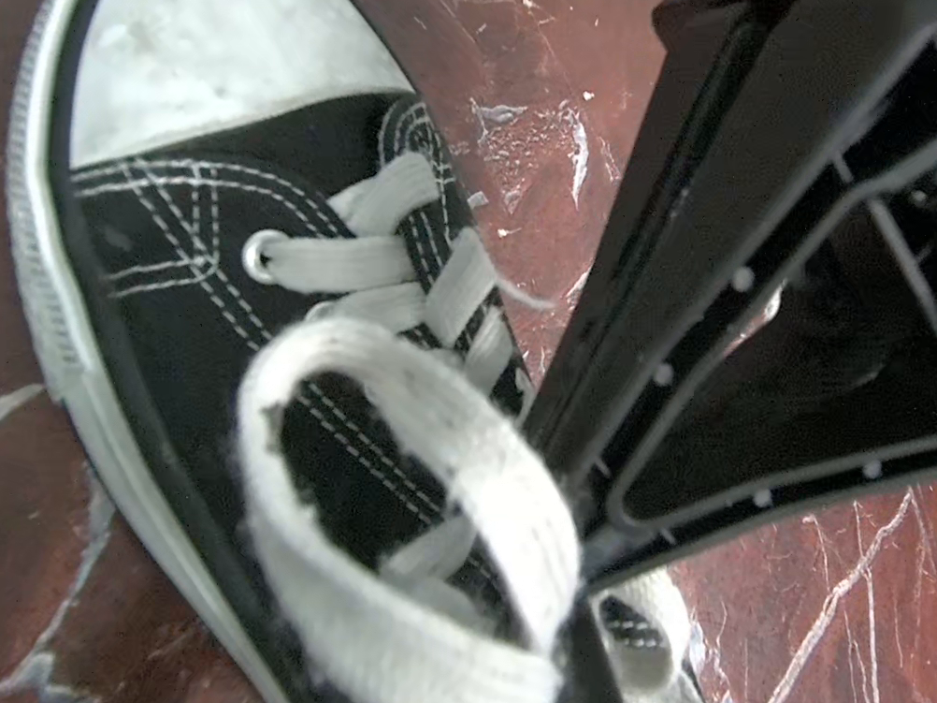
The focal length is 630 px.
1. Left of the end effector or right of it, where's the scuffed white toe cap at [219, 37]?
Left
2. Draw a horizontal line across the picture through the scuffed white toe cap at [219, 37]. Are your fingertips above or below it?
Below
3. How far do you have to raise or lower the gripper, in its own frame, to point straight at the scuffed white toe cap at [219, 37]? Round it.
3 in up
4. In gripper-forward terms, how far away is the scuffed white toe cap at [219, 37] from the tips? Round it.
3 in
